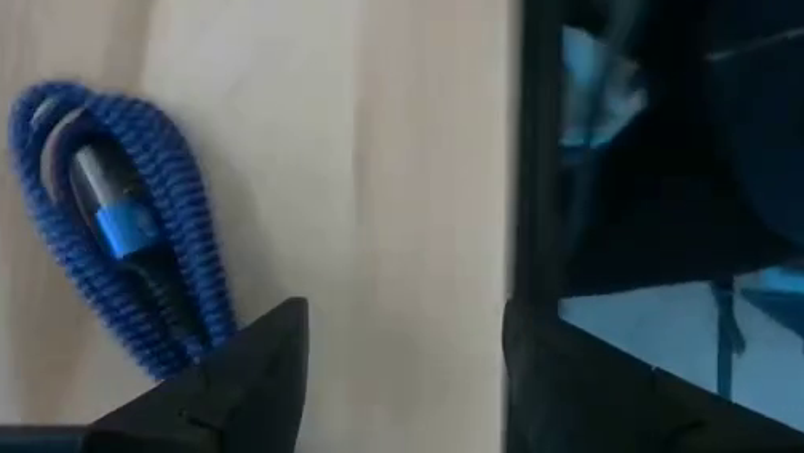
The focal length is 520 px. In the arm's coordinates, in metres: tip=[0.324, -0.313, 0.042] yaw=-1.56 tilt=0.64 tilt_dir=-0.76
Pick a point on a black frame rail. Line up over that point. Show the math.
Black frame rail: at (531, 135)
Going straight down, the gripper lands at: (345, 319)
Gap right in the picture ≈ 0.059 m
Gap up in the picture ≈ 0.054 m
Picture right, in the arm's axes = (cos(yaw), sin(yaw)) = (cos(-1.56), sin(-1.56)) = (0.011, -1.000)
Picture up, in the arm's axes = (-sin(yaw), cos(yaw)) = (1.000, 0.011)
Move = gap right · picture right + gap up · picture up = 0.059 · (0.011, -1.000) + 0.054 · (1.000, 0.011) = (0.055, -0.058) m
New position = tip + move = (0.324, -0.313) + (0.055, -0.058) = (0.379, -0.371) m
Distance to move = √(0.055² + (-0.058)²) = 0.080 m
Lined up before the move (within 0.02 m)? 0.080 ≥ 0.02, so no
